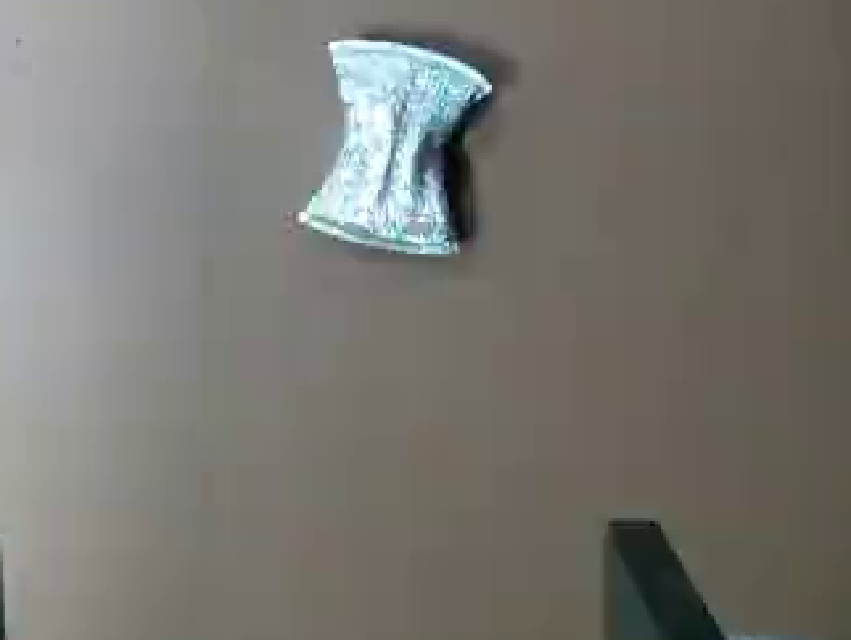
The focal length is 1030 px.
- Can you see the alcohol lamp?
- No.
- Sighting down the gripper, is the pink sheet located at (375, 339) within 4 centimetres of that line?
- This photo doesn't show any pink sheet.
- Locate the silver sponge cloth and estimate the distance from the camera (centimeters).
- (392, 144), 59.2 centimetres
